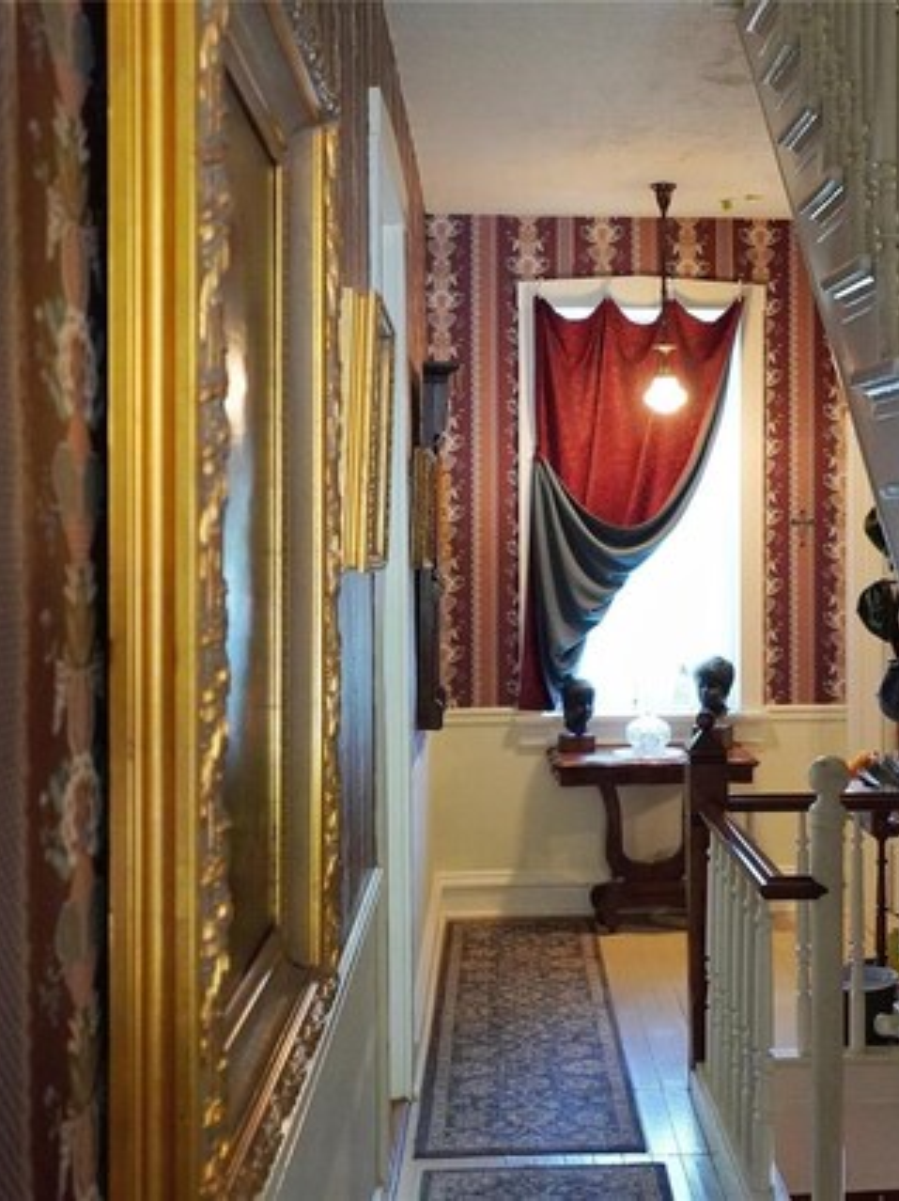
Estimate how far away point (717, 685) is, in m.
5.96
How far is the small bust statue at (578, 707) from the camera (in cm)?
602.1
